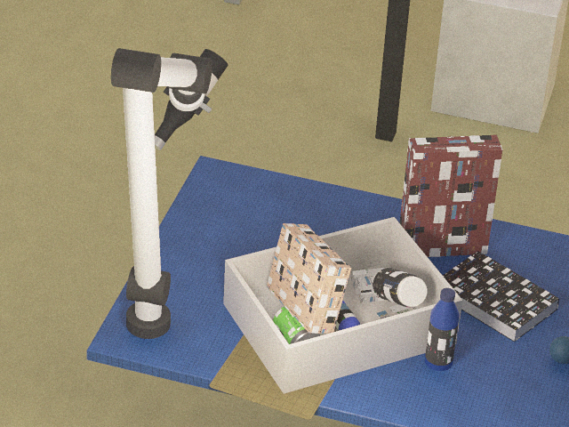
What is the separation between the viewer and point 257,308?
146.87 inches

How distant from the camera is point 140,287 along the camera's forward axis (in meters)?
3.75

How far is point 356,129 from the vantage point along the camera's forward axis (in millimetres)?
5593

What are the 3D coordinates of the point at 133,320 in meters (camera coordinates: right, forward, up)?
(-0.312, 3.806, -0.221)

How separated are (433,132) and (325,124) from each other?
12.92 inches

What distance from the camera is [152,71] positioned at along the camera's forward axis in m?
3.31

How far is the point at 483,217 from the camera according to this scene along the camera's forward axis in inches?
158.59

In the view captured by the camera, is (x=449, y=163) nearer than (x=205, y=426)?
Yes

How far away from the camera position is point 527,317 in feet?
12.73

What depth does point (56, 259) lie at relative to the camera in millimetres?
5029

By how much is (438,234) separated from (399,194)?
130.6cm

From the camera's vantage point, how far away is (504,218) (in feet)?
17.31

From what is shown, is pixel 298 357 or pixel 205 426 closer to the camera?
pixel 298 357

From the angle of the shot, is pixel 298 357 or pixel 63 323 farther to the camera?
pixel 63 323

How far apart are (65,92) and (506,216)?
1422 millimetres

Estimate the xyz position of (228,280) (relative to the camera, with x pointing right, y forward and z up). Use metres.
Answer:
(-0.118, 3.856, -0.141)

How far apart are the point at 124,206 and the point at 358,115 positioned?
85.3 cm
